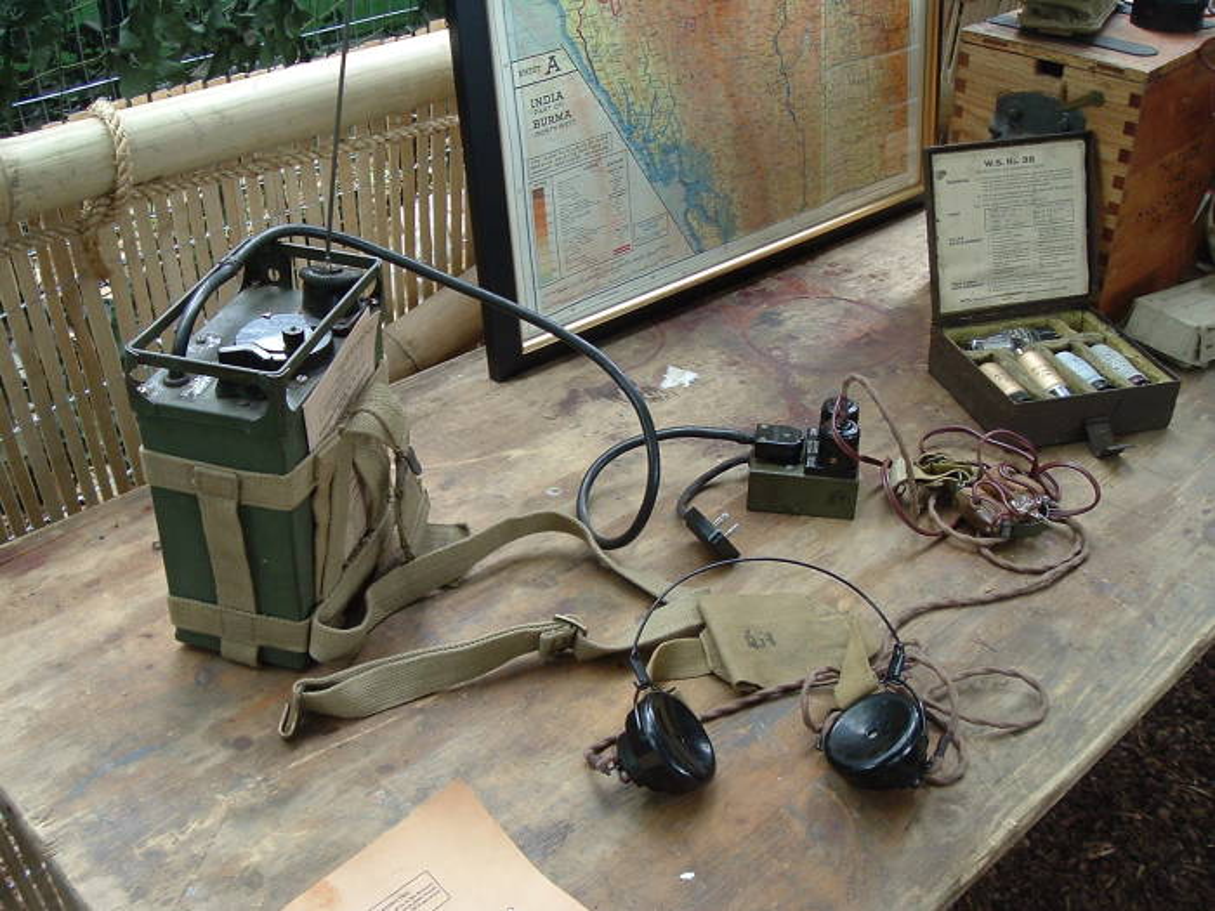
(1) Is the green junction box at [799, 491] farther from the camera than the green metal radio box at [252, 436], or is it the other way around?
Solution: green junction box
(2) I want to know how far the green junction box at [799, 491] is from the headphone set at [846, 745]. Answer in centimeters. Number only.
Solution: 27.8
(3) How long is the green junction box at [799, 491] in reality? Answer in centimeters. Number only.
Solution: 8.2
(4) check: width of the headphone set at [846, 745] < 30 centimeters? (Y/N)
Solution: Y
(5) What's the real length of the green metal radio box at [252, 436], longest dimension? Answer in centimeters. Number only.
Solution: 26.3
